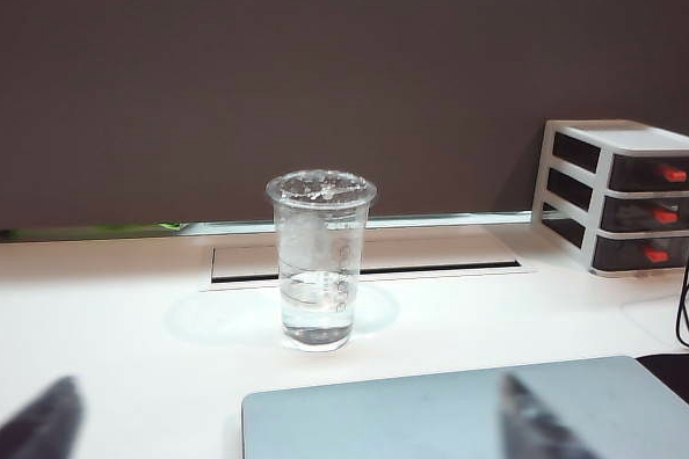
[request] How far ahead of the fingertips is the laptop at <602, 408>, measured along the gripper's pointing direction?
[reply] roughly 19.2 cm
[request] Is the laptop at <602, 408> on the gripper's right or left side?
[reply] right
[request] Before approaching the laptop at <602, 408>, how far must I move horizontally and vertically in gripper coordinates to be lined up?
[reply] 19.8 cm right, 24.8 cm down
